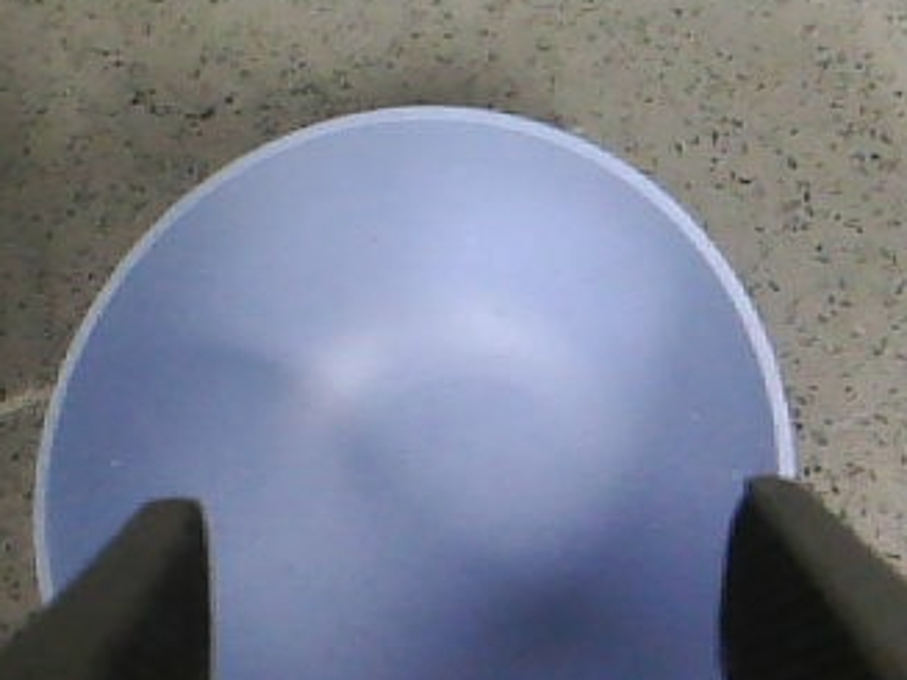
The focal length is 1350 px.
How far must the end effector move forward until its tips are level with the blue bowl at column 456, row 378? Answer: 0.202 m.
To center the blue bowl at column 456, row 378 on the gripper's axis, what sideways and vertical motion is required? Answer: 0.003 m to the left / 0.084 m down.
